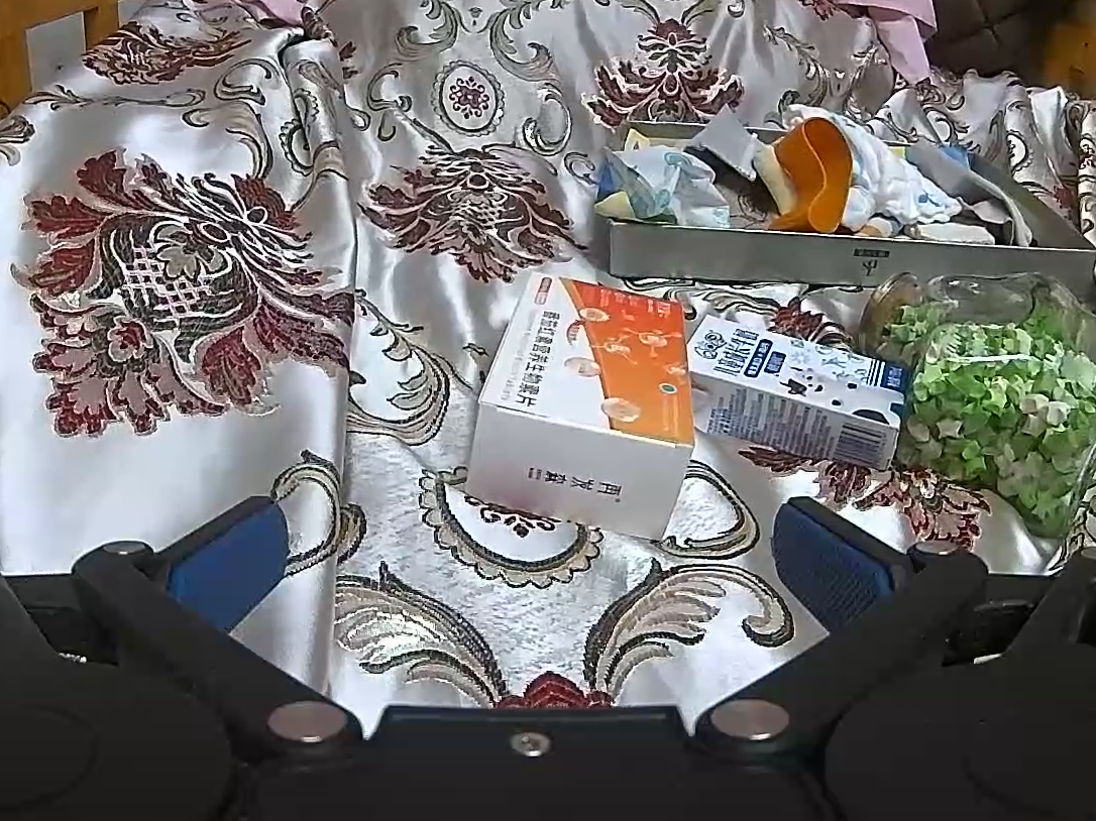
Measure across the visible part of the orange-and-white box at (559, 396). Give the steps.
True span ≈ 7.6 cm
Edge pixels: (486, 380), (692, 427)
Apparent span = sqrt((692 - 486)^2 + (427 - 380)^2) = 211 px
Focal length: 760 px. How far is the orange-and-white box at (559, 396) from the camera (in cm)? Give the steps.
Depth = focal length * true span / apparent span = 760 * 7.6 / 211 = 27.4 cm
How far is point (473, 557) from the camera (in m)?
0.230
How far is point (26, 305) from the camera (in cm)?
23.8
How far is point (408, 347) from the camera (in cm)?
35.6
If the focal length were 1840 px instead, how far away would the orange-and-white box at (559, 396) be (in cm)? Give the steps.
Depth = focal length * true span / apparent span = 1840 * 7.6 / 211 = 66.3 cm
